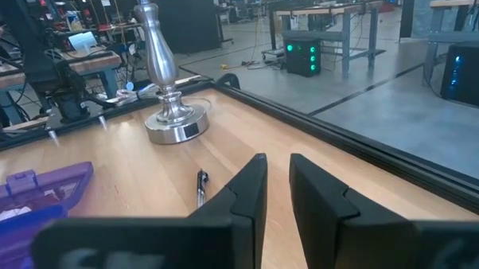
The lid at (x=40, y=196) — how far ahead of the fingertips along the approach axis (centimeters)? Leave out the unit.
22.5
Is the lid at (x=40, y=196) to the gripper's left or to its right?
left
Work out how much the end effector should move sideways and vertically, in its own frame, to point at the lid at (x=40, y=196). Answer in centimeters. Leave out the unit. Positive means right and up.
(-33.5, -18.2)
